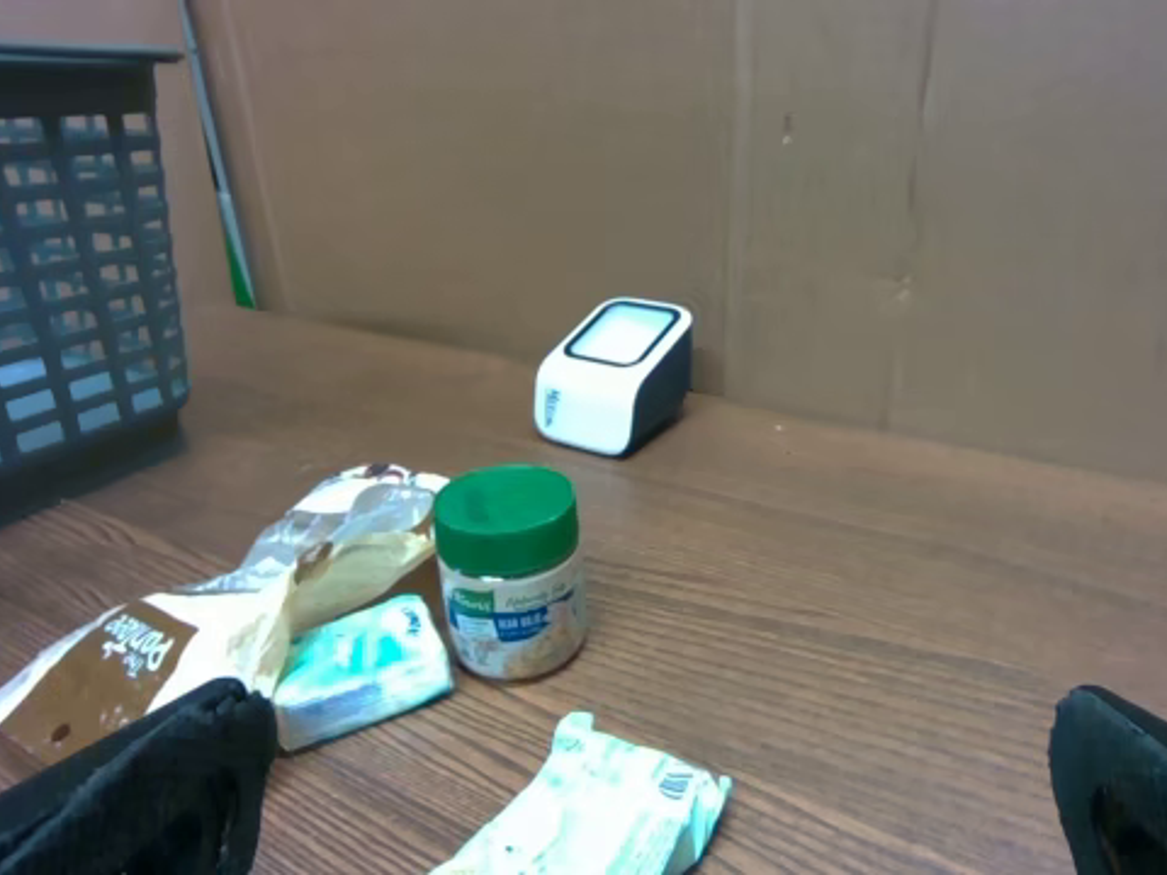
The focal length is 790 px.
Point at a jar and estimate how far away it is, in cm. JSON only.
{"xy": [506, 526], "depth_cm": 34.3}
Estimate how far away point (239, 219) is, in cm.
98.2
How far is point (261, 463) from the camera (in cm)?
58.8
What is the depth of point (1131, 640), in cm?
40.0
